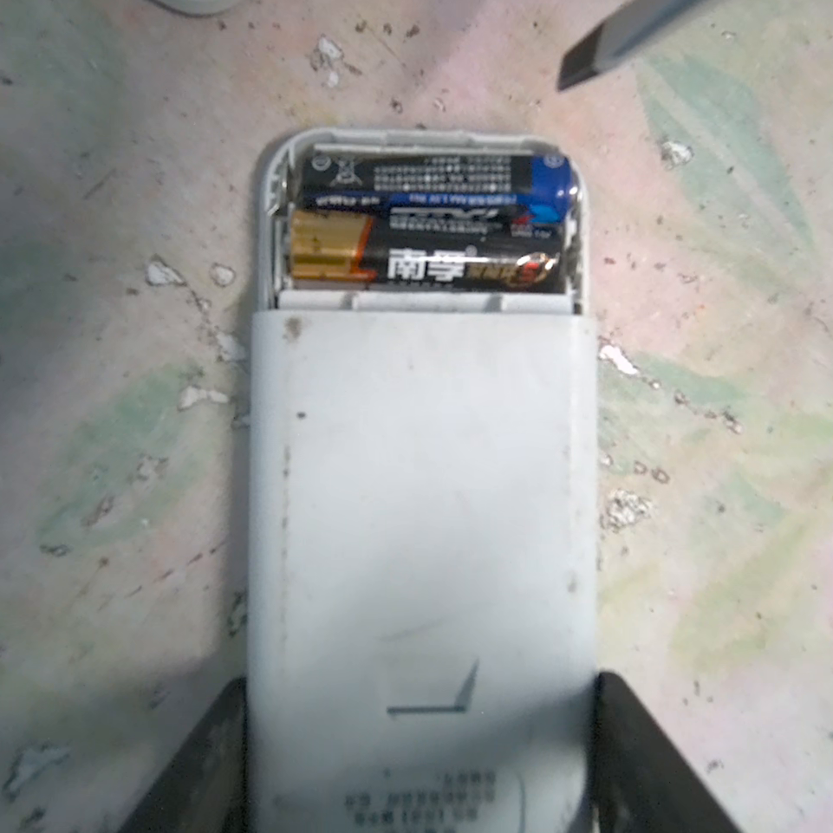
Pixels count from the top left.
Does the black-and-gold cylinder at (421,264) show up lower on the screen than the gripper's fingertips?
No
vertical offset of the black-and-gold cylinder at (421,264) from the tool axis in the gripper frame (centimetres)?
Up by 6.0 cm
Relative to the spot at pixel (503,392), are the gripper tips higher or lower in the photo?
Lower
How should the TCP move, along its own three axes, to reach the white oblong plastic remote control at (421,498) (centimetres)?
Right by 0.1 cm, up by 3.3 cm, forward by 0.6 cm
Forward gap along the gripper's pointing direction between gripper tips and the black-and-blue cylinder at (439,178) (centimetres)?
3.4 cm
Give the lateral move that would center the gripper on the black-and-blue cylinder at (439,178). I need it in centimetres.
Right by 0.4 cm
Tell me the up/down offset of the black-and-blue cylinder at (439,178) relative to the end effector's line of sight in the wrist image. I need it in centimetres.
Up by 7.1 cm
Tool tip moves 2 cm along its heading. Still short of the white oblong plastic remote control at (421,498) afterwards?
No
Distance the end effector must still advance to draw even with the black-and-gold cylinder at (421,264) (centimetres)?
2.7 cm
